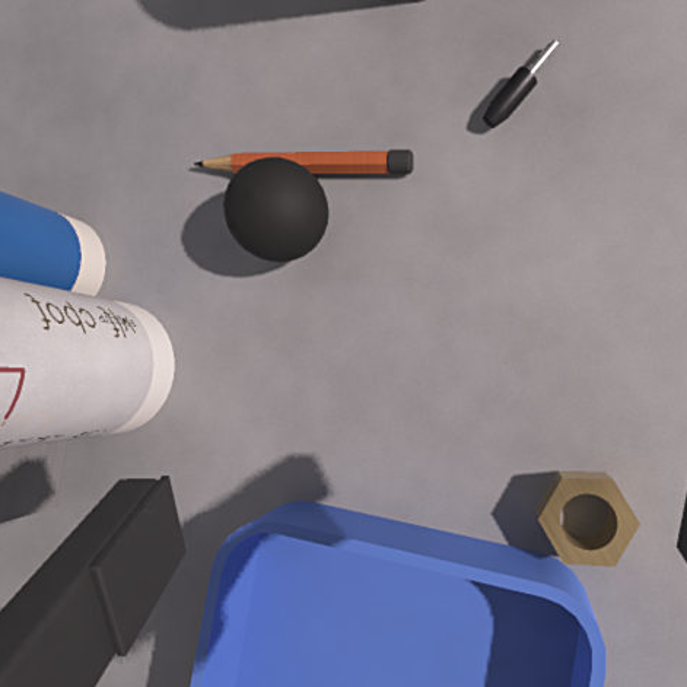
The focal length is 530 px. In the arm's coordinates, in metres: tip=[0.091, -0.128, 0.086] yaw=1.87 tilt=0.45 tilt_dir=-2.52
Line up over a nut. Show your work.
Nut: pixel (595, 544)
Spot straight below the gripper: (470, 443)
Offset right in the image ≈ 0.048 m
Offset up in the image ≈ -0.037 m
Image right, in the arm's axes = (cos(yaw), sin(yaw)) = (cos(1.87), sin(1.87)) = (-0.295, 0.956)
Image up, in the arm's axes = (-sin(yaw), cos(yaw)) = (-0.956, -0.295)
Move = offset right × image right + offset up × image up = 0.048 × (-0.295, 0.956) + (-0.037) × (-0.956, -0.295) = (0.021, 0.057) m
Target = tip + move = (0.091, -0.128) + (0.021, 0.057) = (0.112, -0.071) m
Length of the move = √(0.021² + 0.057²) = 0.061 m
Lined up before moving (within 0.02 m)? 0.061 ≥ 0.02, so no
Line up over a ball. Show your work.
Ball: pixel (276, 209)
Spot straight below the gripper: (470, 443)
Offset right in the image ≈ -0.069 m
Offset up in the image ≈ 0.094 m
Image right, in the arm's axes = (cos(yaw), sin(yaw)) = (cos(1.87), sin(1.87)) = (-0.295, 0.956)
Image up, in the arm's axes = (-sin(yaw), cos(yaw)) = (-0.956, -0.295)
Move = offset right × image right + offset up × image up = -0.069 × (-0.295, 0.956) + 0.094 × (-0.956, -0.295) = (-0.070, -0.094) m
Target = tip + move = (0.091, -0.128) + (-0.070, -0.094) = (0.021, -0.222) m
Length of the move = √((-0.070)² + (-0.094)²) = 0.117 m
Lined up before moving (within 0.02 m)? 0.117 ≥ 0.02, so no
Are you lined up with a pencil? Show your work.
Pencil: pixel (325, 161)
Spot straight below the gripper: (470, 443)
Offset right in the image ≈ -0.060 m
Offset up in the image ≈ 0.124 m
Image right, in the arm's axes = (cos(yaw), sin(yaw)) = (cos(1.87), sin(1.87)) = (-0.295, 0.956)
Image up, in the arm's axes = (-sin(yaw), cos(yaw)) = (-0.956, -0.295)
Move = offset right × image right + offset up × image up = -0.060 × (-0.295, 0.956) + 0.124 × (-0.956, -0.295) = (-0.101, -0.094) m
Target = tip + move = (0.091, -0.128) + (-0.101, -0.094) = (-0.010, -0.222) m
Length of the move = √((-0.101)² + (-0.094)²) = 0.138 m
Lined up (within 0.02 m)? 0.138 ≥ 0.02, so no
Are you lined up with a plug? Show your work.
Plug: pixel (517, 89)
Spot straight below the gripper: (470, 443)
Offset right in the image ≈ 0.023 m
Offset up in the image ≈ 0.147 m
Image right, in the arm's axes = (cos(yaw), sin(yaw)) = (cos(1.87), sin(1.87)) = (-0.295, 0.956)
Image up, in the arm's axes = (-sin(yaw), cos(yaw)) = (-0.956, -0.295)
Move = offset right × image right + offset up × image up = 0.023 × (-0.295, 0.956) + 0.147 × (-0.956, -0.295) = (-0.147, -0.021) m
Target = tip + move = (0.091, -0.128) + (-0.147, -0.021) = (-0.056, -0.149) m
Length of the move = √((-0.147)² + (-0.021)²) = 0.148 m
Lined up (within 0.02 m)? 0.148 ≥ 0.02, so no
